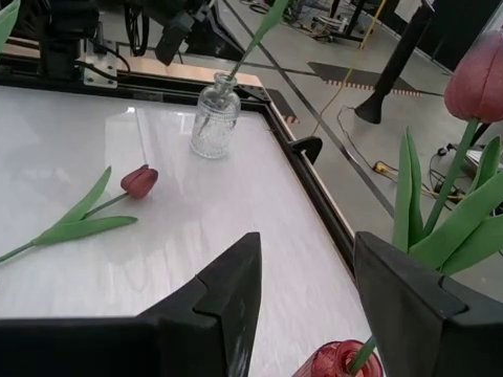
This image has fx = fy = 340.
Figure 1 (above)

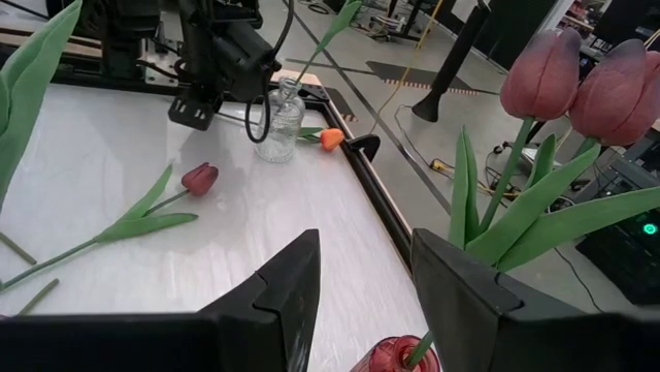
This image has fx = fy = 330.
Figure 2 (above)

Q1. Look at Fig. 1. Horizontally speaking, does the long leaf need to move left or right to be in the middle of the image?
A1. right

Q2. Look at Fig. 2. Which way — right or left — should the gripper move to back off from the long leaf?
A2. left

